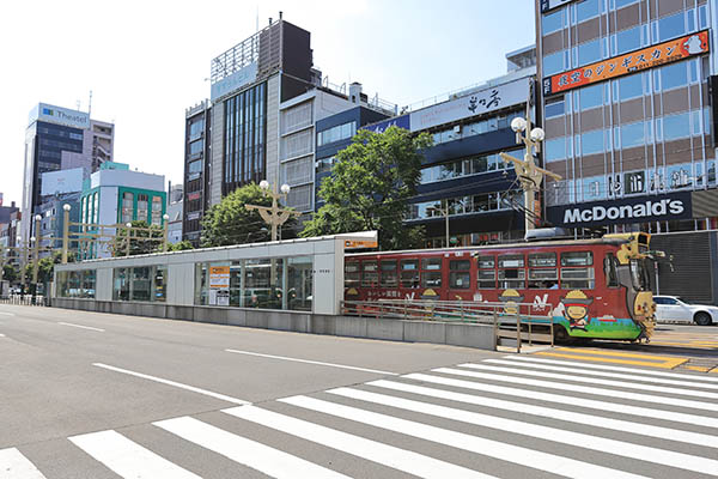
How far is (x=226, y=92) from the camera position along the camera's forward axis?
7319 cm

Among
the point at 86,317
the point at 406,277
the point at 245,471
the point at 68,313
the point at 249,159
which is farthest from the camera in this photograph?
the point at 249,159

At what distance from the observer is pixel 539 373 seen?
395 inches

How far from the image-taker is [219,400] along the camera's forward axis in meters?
7.38

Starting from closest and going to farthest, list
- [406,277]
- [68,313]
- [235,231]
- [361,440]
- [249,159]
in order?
[361,440]
[406,277]
[68,313]
[235,231]
[249,159]

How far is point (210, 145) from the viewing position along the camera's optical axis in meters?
74.9

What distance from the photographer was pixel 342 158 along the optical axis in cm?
3675

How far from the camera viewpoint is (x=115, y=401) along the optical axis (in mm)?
7285

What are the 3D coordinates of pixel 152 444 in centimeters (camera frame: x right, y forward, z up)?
(-215, 532, -214)

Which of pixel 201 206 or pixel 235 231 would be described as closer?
pixel 235 231

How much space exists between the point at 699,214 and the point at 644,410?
90.9ft

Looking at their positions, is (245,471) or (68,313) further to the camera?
(68,313)

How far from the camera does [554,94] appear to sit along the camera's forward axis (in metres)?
36.2

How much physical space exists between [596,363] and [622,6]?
30.8 m

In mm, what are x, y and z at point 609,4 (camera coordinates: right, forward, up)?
(16851, 34281, 15806)

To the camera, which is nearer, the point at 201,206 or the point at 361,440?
the point at 361,440

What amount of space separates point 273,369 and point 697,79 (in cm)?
3172

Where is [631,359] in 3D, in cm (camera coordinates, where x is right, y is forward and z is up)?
(657, 1231, -290)

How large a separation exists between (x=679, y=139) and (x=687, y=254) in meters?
6.89

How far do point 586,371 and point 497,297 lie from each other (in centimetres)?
738

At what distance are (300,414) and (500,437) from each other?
8.20 feet

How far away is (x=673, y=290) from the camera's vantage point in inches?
1245

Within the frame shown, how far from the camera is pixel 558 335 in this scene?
16.3 meters
